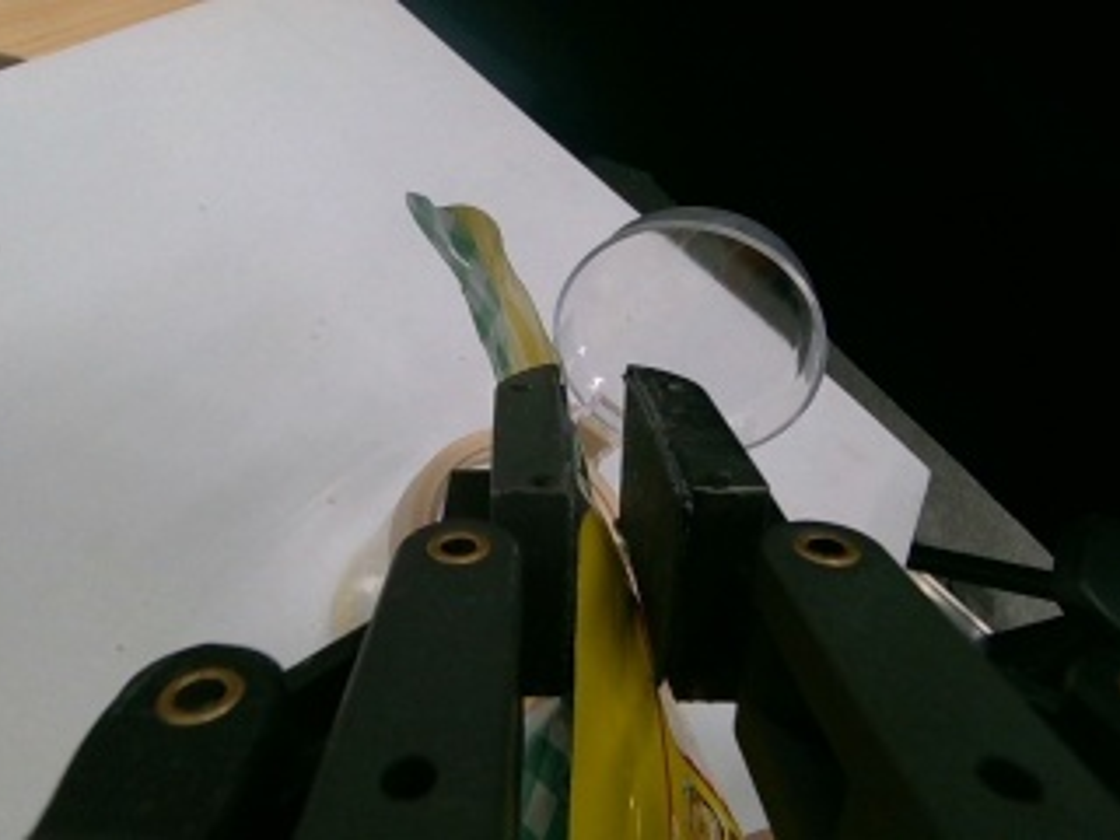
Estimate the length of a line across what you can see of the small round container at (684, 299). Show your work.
Physical size ≈ 7.6 cm
Edge pixels: (554, 318), (823, 332)
Apparent size = √((823 - 554)² + (332 - 318)²) = 269 px
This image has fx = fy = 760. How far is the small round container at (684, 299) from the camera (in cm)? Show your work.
Depth = focal length × physical size / apparent size = 760 × 7.6 / 269 = 21.5 cm
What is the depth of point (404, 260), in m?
0.39
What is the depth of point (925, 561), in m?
1.31
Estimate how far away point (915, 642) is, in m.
0.06
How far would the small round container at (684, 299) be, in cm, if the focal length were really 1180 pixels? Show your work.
Depth = focal length × physical size / apparent size = 1180 × 7.6 / 269 = 33.3 cm
